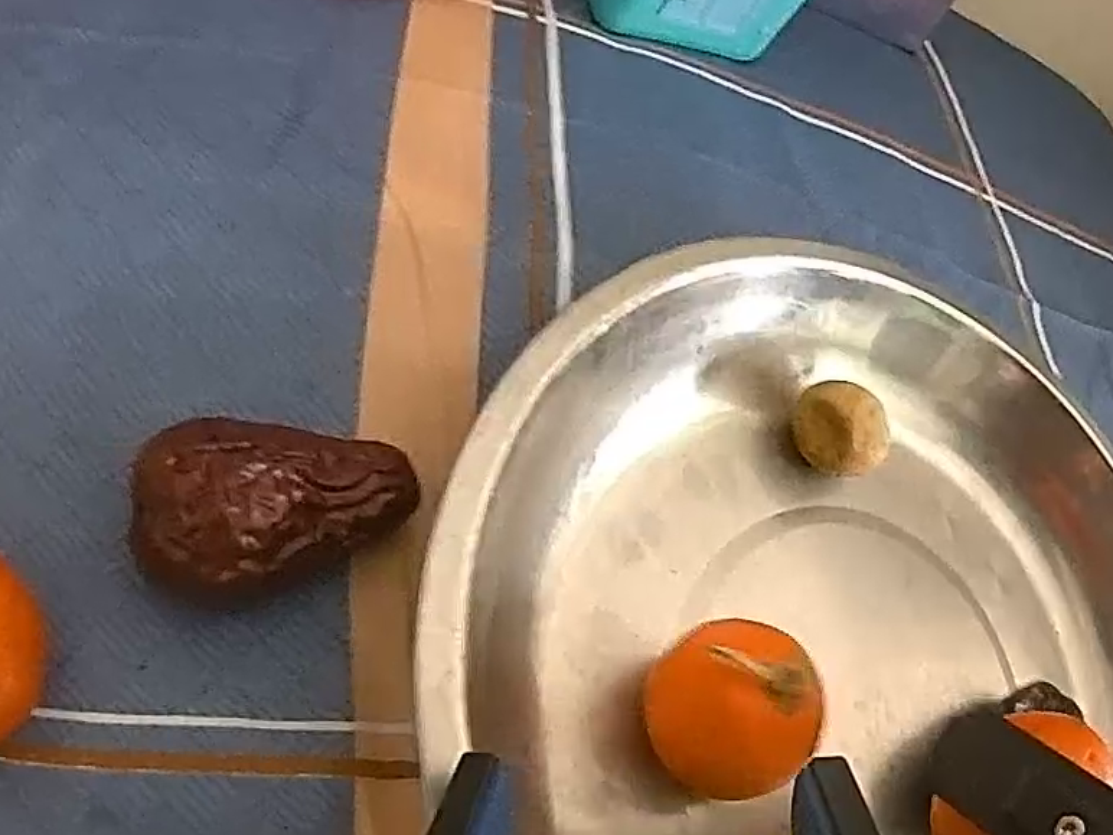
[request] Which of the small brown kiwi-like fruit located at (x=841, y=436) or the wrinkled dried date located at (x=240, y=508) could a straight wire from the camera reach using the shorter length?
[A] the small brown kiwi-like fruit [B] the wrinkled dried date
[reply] B
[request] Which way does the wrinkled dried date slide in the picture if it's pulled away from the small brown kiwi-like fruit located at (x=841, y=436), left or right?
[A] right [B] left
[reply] B
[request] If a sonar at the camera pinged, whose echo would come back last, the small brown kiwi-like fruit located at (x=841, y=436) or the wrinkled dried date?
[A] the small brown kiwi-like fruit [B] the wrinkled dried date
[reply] A
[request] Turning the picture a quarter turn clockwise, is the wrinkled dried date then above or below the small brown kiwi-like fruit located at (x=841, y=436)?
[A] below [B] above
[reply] B
